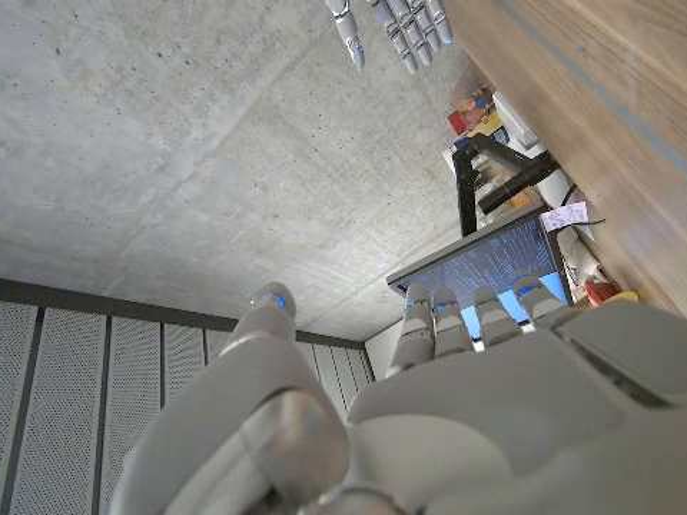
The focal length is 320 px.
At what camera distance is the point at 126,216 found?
114.2 cm

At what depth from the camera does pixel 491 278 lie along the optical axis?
76.7cm

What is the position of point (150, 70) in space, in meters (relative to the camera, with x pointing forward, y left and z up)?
(0.840, 0.454, 0.410)

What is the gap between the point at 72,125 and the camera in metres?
0.89

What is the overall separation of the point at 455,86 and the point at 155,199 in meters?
1.05

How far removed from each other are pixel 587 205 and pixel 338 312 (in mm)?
1690

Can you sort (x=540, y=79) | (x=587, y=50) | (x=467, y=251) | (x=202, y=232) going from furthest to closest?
(x=202, y=232), (x=467, y=251), (x=540, y=79), (x=587, y=50)

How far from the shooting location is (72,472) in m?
1.05

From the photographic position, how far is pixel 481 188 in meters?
1.06

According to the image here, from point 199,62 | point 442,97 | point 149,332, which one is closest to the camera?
point 199,62

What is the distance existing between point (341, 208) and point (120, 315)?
1.00 meters

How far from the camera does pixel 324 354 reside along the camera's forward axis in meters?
2.24

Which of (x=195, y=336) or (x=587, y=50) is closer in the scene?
(x=587, y=50)

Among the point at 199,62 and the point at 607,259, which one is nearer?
the point at 607,259

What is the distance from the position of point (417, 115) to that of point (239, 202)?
0.69 meters

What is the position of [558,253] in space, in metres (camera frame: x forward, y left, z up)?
(0.707, -0.518, 0.008)

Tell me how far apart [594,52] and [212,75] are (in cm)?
85.0

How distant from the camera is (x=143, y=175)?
1045mm

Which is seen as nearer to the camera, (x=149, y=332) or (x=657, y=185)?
(x=657, y=185)

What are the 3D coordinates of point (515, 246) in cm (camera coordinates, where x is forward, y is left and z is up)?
(66.9, -38.7, 2.2)

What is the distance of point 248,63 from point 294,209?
519 mm

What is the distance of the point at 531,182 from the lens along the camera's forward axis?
0.65m

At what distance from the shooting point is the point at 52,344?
1194 millimetres
